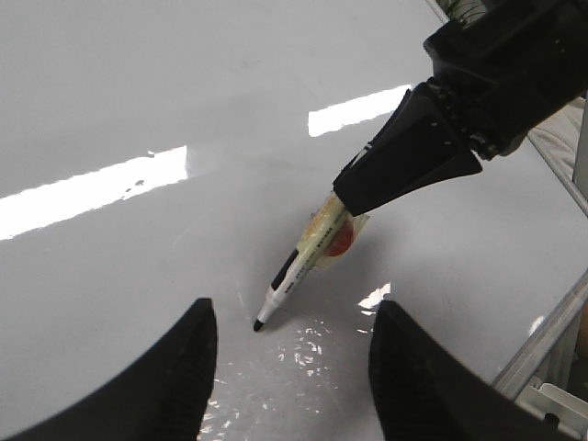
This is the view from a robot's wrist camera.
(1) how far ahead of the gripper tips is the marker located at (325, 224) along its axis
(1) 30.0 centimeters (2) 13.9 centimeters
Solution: (2) 13.9 centimeters
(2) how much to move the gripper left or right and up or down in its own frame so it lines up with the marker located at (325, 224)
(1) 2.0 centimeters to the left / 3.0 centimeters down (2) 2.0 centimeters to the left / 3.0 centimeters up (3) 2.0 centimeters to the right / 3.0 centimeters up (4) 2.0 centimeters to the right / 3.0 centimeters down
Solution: (4) 2.0 centimeters to the right / 3.0 centimeters down
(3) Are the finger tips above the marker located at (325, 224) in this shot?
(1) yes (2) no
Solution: (2) no
